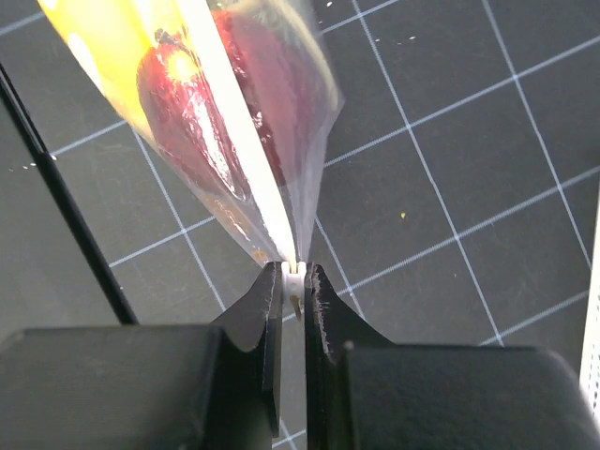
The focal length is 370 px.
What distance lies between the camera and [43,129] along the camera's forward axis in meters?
0.302

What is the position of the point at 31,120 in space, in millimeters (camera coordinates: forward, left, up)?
(303, 225, 87)

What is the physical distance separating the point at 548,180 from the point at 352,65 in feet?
0.683

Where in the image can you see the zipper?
(242, 141)

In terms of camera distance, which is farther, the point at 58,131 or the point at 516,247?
the point at 516,247

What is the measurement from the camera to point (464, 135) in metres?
0.325

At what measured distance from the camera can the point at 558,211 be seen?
0.336 metres

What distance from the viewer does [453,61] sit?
0.320 metres

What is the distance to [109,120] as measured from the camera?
0.305 m

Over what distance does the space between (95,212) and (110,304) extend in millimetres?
80

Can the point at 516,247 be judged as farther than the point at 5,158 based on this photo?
Yes

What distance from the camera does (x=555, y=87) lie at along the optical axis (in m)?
0.328

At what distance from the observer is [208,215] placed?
0.315 metres

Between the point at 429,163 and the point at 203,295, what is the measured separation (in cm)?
23.1

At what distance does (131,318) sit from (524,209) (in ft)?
1.199

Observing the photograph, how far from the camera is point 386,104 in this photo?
31.9 centimetres

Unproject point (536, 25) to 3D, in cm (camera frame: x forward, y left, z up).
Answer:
(32.3, -20.9, 17.7)
